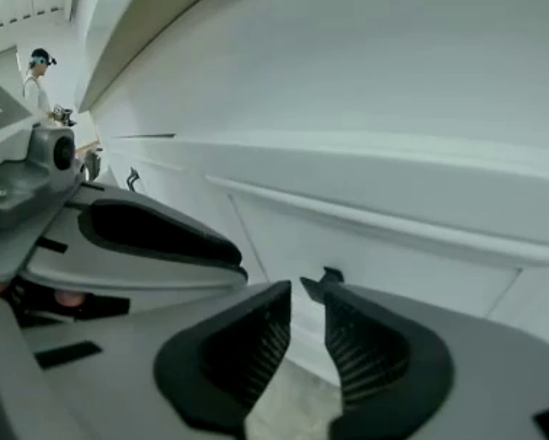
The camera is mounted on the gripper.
The distance from the camera to the spot at 360,176 is 8 cm.
The spot at 474,305 and the spot at 151,279 sit about 15 cm from each other.
As the crow flies, the spot at 408,185 to the spot at 326,71 is 5 cm.
The range from the camera to the spot at 408,185 is 7 cm.
